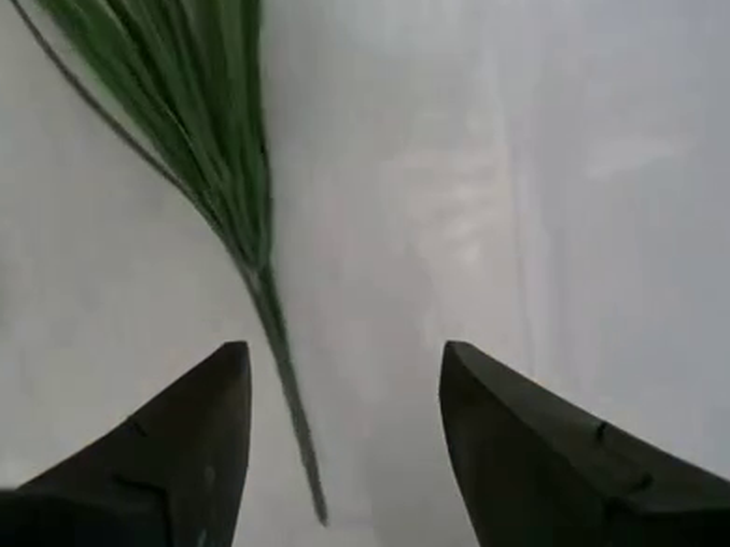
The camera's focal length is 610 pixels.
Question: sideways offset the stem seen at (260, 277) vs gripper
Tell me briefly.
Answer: Estimate: 2.1 cm to the left.

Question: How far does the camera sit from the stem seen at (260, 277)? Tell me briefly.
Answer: 20.4 cm from the camera.

